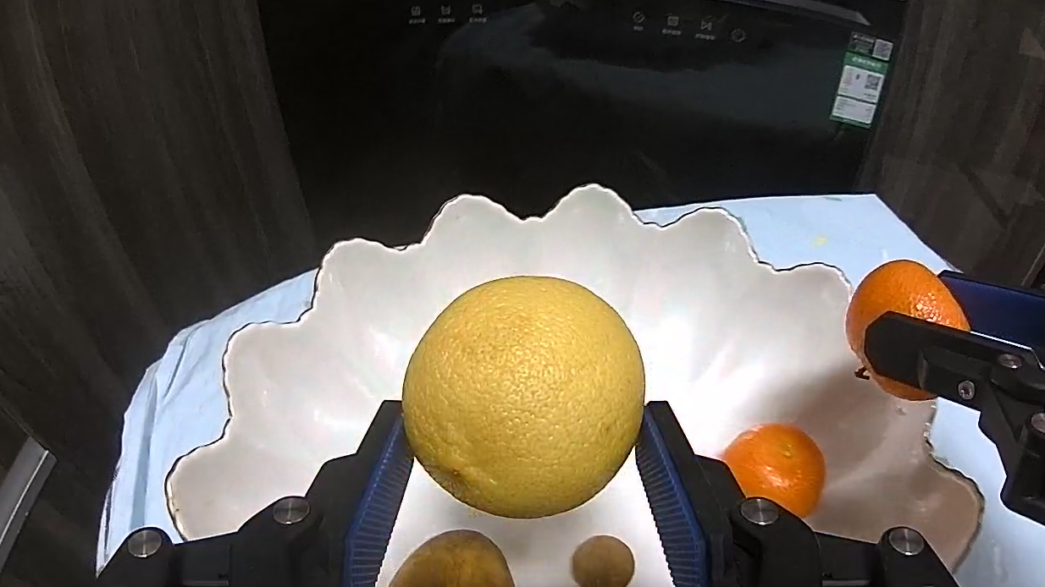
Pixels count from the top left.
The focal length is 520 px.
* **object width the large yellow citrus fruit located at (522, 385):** 5 centimetres.
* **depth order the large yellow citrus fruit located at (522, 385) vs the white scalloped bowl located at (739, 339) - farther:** The white scalloped bowl.
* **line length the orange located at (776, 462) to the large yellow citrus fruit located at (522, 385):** 13 centimetres.
